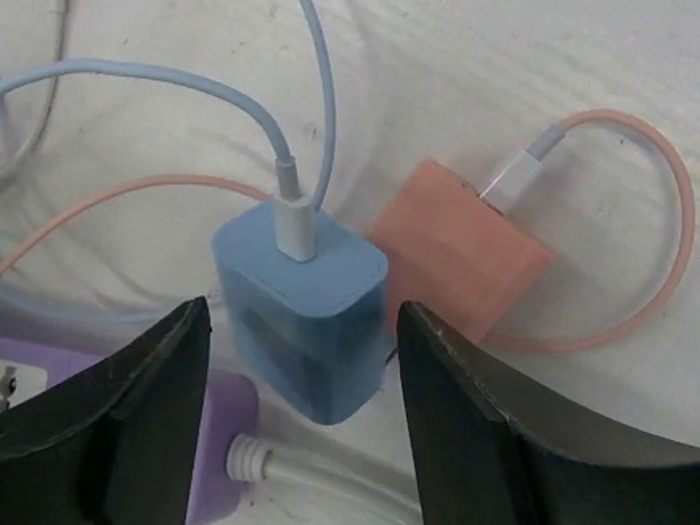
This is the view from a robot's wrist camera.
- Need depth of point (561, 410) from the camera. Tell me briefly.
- I'd estimate 8.5 cm.
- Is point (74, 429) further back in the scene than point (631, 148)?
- No
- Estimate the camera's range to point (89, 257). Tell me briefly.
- It's 23.3 cm away.
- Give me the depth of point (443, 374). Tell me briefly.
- The depth is 10.3 cm.
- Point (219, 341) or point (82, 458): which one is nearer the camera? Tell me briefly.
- Point (82, 458) is in front.
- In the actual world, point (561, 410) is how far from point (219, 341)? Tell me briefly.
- They're about 15.3 cm apart.
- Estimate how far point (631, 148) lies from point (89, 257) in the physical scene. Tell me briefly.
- ~18.6 cm
